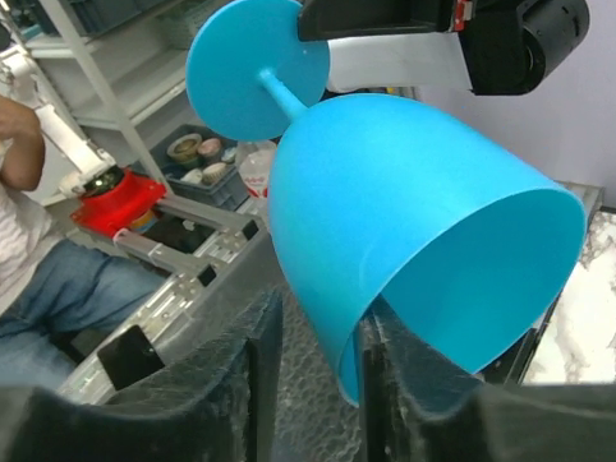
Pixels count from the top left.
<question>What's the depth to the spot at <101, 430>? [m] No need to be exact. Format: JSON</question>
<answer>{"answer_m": 0.04}</answer>
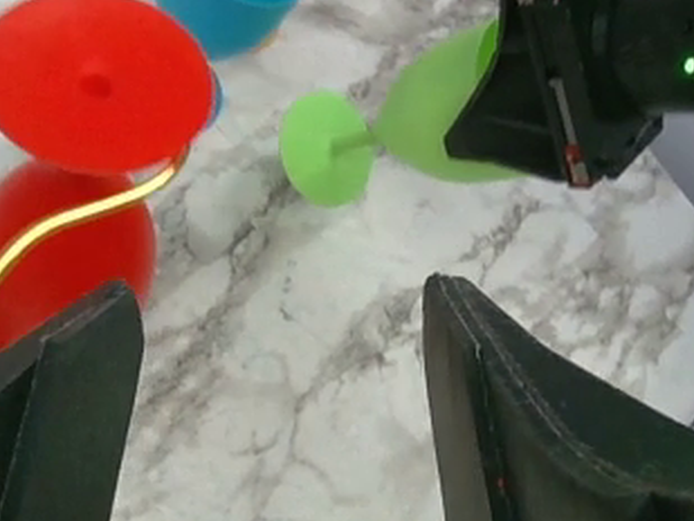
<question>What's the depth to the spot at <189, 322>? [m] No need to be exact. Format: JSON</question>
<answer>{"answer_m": 0.55}</answer>
